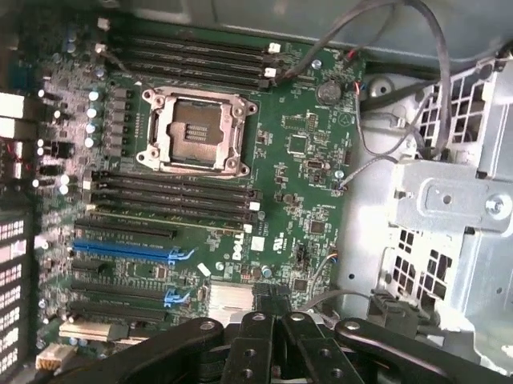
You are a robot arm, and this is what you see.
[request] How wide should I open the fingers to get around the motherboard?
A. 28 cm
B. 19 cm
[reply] A.
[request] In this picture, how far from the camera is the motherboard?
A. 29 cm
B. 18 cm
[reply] A.
